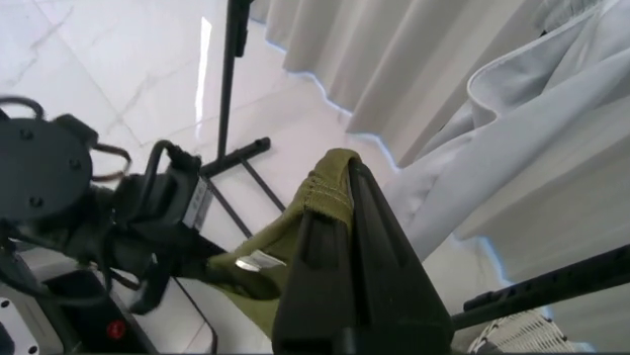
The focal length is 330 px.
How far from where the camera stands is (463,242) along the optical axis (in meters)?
1.197

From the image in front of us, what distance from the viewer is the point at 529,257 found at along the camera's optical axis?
1.079 m

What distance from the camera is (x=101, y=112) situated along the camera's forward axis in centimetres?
104.7

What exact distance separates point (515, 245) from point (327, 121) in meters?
0.818

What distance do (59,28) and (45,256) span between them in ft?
3.339

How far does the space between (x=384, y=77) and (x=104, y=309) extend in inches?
39.85

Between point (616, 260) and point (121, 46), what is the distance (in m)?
1.508

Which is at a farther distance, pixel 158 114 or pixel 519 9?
pixel 158 114

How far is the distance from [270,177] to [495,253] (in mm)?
862

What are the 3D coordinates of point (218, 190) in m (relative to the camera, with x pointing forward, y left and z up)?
(1.029, 0.305, -0.041)

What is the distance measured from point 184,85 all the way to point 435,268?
1.122 m

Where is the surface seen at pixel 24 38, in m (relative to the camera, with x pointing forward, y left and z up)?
(1.102, 1.009, 0.481)

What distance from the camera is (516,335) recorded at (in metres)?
0.669

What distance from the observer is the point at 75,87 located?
41.95 inches

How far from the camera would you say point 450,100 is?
101.5 centimetres

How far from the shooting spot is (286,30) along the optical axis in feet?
4.592

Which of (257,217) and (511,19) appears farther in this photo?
(257,217)

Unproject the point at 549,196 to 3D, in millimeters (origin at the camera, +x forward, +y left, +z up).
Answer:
(939, -683, -56)

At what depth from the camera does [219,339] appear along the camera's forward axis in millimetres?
814

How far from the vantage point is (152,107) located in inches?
44.03

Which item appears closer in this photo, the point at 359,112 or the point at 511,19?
the point at 511,19
